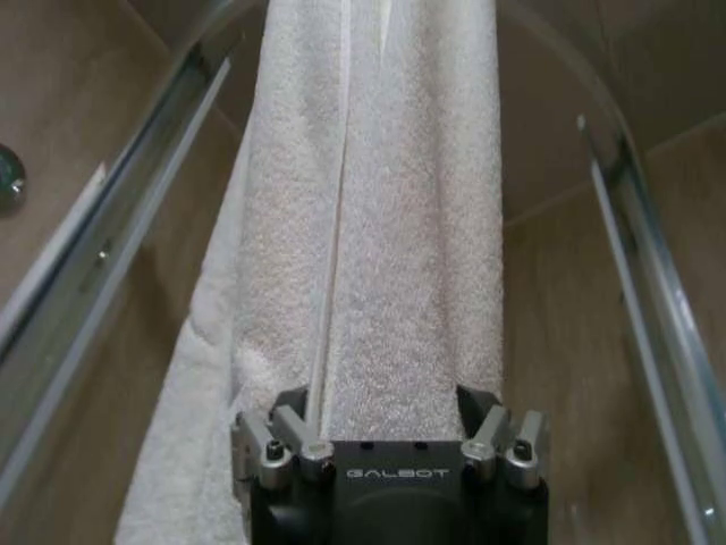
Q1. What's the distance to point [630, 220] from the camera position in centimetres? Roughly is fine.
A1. 49 cm

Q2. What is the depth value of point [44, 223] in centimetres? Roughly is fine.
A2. 69 cm

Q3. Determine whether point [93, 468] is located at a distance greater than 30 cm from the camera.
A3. yes

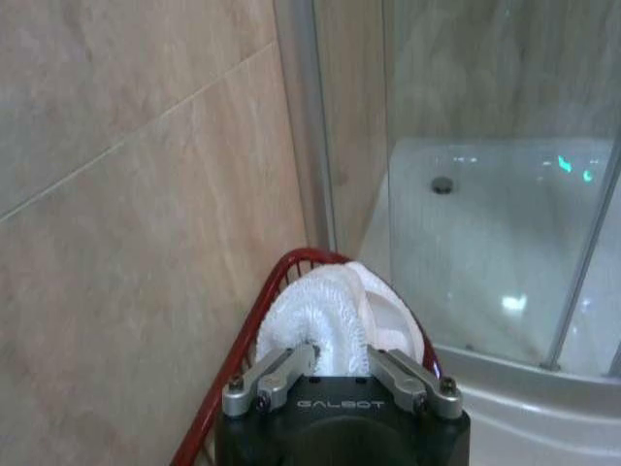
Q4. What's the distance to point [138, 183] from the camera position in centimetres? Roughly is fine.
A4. 27 cm

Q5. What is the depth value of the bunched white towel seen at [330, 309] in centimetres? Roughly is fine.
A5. 16 cm

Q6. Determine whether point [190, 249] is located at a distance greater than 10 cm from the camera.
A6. yes

